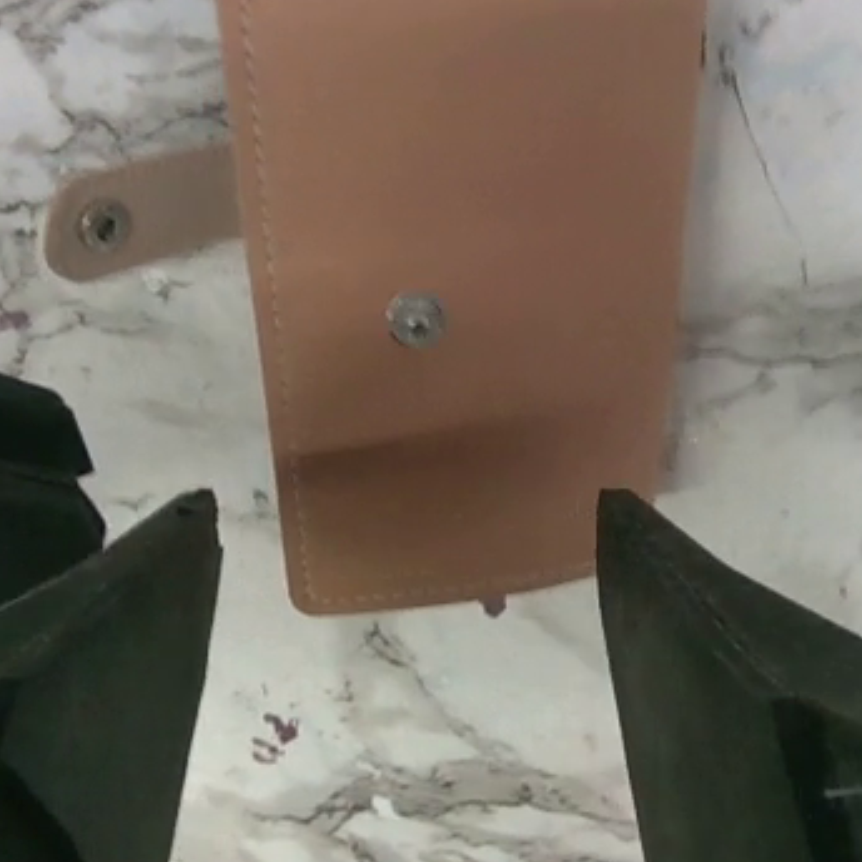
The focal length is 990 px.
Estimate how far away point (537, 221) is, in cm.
15.3
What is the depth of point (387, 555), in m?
0.168
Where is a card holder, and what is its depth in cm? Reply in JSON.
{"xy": [464, 114], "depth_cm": 14.5}
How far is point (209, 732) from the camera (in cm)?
27.3
